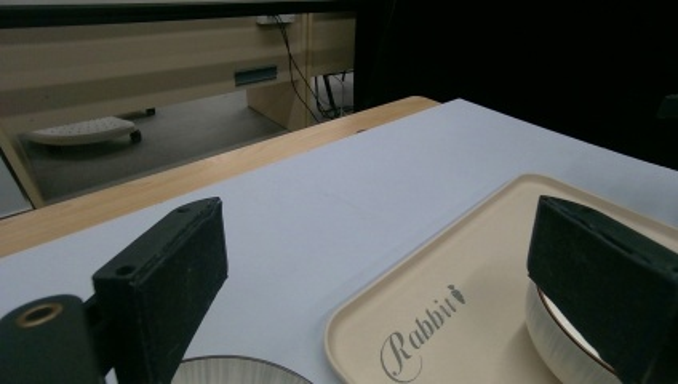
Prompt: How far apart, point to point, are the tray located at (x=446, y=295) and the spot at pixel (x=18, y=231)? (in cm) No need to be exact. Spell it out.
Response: Forty-two centimetres

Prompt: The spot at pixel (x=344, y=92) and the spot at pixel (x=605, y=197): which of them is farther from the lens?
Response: The spot at pixel (x=344, y=92)

